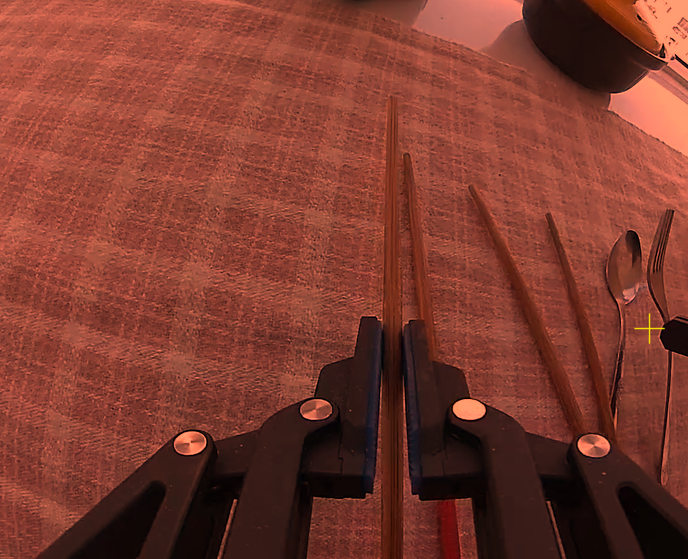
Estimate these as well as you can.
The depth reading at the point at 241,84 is 8 inches.
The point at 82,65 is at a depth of 7 inches.
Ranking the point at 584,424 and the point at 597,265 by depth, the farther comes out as the point at 597,265.
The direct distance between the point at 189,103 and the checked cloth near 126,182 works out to 2 inches.
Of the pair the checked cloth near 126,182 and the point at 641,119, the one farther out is the point at 641,119.
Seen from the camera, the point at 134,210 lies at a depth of 7 inches.
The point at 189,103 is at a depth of 8 inches.
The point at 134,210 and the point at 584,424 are 10 inches apart.
